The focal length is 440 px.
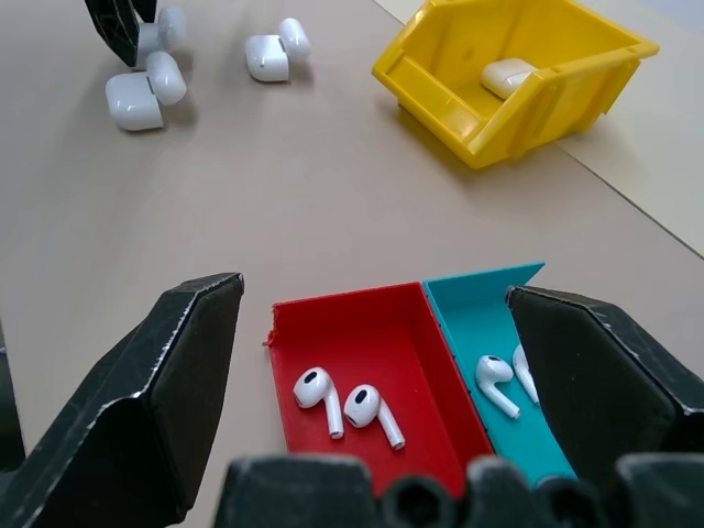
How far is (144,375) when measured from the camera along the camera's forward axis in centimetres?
5.9

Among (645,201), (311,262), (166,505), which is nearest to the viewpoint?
(166,505)

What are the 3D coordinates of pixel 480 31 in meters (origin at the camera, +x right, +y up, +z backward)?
(0.110, 0.191, -0.353)

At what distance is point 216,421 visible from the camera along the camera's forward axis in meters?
0.081

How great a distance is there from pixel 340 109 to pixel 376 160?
0.064 metres

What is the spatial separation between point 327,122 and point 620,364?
294mm

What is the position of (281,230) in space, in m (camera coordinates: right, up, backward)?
(-0.038, 0.020, -0.253)

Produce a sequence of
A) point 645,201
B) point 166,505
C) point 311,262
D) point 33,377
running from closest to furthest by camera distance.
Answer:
1. point 166,505
2. point 33,377
3. point 311,262
4. point 645,201

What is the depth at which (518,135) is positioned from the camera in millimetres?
300

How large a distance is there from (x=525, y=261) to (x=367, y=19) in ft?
1.063

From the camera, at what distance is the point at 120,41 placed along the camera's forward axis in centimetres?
30.1

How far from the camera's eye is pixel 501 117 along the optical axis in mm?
276

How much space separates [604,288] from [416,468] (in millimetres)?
161

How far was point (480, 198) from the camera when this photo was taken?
29.3 cm

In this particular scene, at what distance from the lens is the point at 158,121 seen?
290 millimetres

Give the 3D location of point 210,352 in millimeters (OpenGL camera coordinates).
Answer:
(-24, -16, -77)

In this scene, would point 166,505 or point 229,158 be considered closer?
point 166,505

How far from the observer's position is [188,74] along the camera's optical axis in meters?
0.346

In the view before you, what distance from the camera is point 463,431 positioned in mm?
177

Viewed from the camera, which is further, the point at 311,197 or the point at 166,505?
the point at 311,197

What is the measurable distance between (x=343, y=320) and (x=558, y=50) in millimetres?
313

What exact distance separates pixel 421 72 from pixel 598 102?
0.474ft

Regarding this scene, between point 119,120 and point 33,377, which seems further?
point 119,120
